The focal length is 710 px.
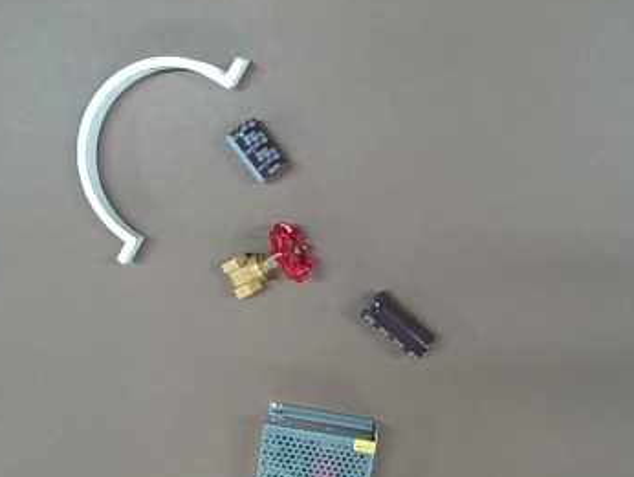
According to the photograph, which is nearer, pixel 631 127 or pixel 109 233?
pixel 631 127

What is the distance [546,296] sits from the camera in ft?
2.02

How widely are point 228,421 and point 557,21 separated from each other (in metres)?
0.45

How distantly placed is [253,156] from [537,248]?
0.834 ft

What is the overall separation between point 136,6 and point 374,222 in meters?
0.27

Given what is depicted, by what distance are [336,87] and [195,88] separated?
119mm

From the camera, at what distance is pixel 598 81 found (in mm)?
592

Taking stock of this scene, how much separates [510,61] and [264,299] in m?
0.29

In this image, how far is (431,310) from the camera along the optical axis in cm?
62.2

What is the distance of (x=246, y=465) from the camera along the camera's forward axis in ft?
2.13

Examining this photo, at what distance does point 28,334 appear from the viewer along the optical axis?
650 mm

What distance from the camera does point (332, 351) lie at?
2.075 ft

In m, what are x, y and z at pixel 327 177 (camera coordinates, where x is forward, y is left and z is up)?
(0.616, -0.009, 0.051)

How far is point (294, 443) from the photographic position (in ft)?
1.98

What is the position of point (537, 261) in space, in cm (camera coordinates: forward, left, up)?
(61.1, -19.1, -2.0)

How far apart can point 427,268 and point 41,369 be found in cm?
36.6

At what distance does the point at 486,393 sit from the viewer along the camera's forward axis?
627 mm

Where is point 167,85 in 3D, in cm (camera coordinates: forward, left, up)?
(61.6, 12.6, 12.8)

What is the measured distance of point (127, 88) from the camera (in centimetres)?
61.9
